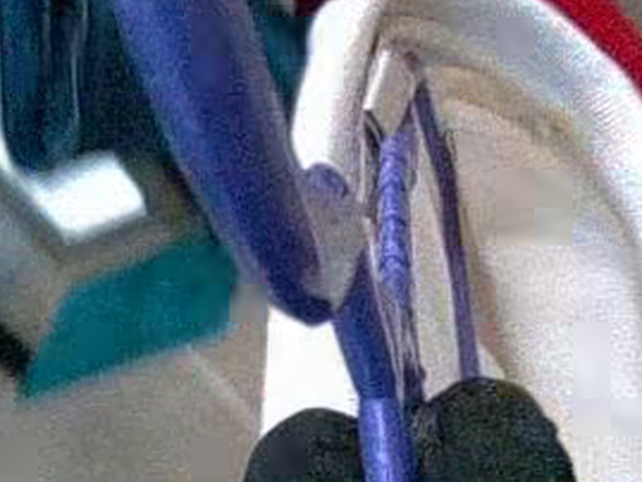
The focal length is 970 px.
- the spot at pixel <270, 211> range from camera: 2.4 inches
- farther-by the spot at pixel <533, 156> vs the spot at pixel <397, 430>: 4.1 inches
- straight-line distance the spot at pixel <397, 430> to the spot at pixel <636, 397>: 4.6 inches
- the spot at pixel <502, 15> camera range: 6.7 inches
- camera range to the spot at pixel <497, 125>: 7.1 inches
